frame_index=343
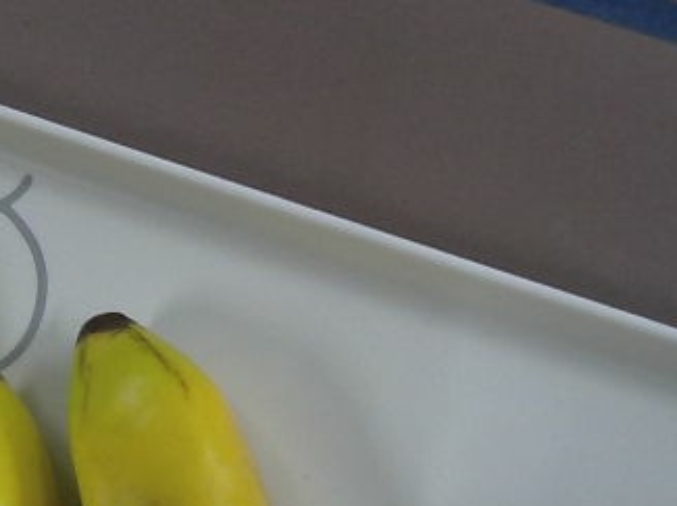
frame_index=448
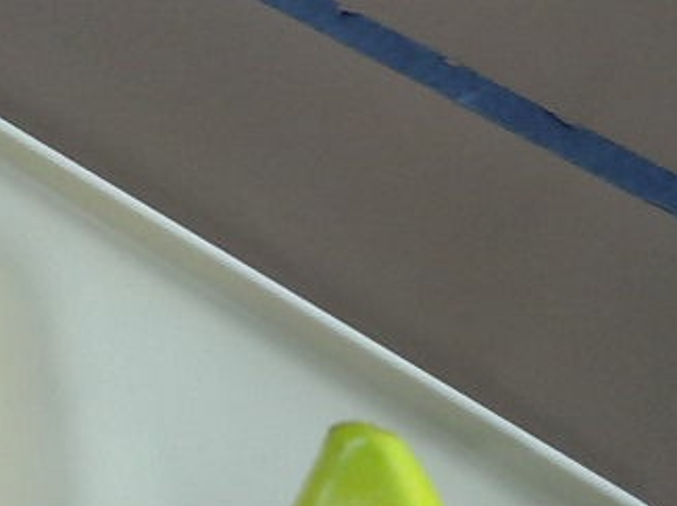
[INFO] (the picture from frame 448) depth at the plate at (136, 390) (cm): 23.9
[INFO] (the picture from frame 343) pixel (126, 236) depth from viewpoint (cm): 22.1
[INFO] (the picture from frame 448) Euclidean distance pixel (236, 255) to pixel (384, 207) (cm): 4.0
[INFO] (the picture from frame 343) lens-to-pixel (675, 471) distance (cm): 21.2
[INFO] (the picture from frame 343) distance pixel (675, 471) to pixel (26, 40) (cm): 17.8
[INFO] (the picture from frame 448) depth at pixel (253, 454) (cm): 23.3
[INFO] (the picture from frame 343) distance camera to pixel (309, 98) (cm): 22.7
